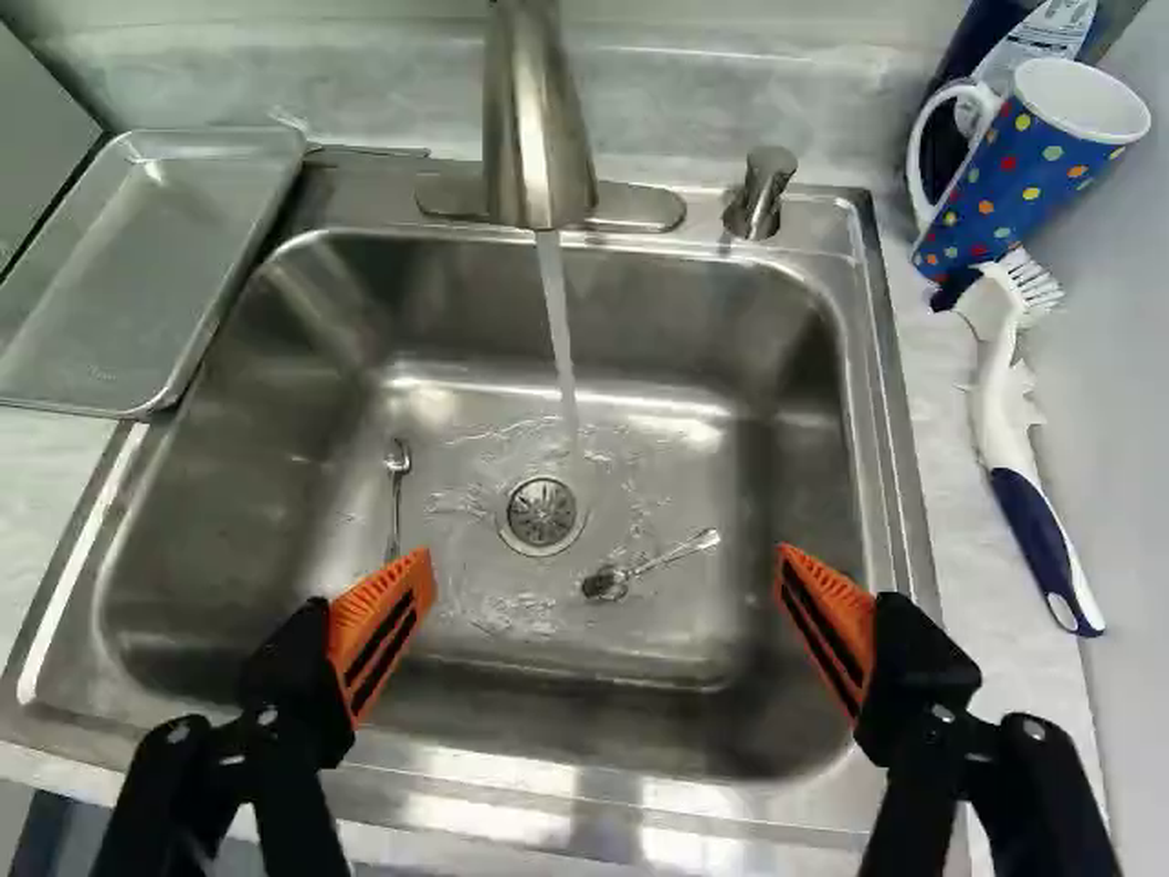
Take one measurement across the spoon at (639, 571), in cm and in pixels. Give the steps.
Physical size ≈ 16.5 cm
Edge pixels: (584, 591), (718, 543)
Apparent size = √((718 - 584)² + (591 - 543)²) = 142 px
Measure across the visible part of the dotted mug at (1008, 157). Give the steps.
Physical size ≈ 11.5 cm
Edge pixels: (949, 84), (1052, 212)
Apparent size = √((1052 - 949)² + (212 - 84)²) = 164 px
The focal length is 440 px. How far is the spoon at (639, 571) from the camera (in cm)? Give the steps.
Depth = focal length × physical size / apparent size = 440 × 16.5 / 142 = 51.1 cm
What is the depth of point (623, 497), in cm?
53.5
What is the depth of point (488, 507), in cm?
53.9
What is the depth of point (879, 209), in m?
0.41
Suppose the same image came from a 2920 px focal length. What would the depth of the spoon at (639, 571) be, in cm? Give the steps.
Depth = focal length × physical size / apparent size = 2920 × 16.5 / 142 = 339.3 cm
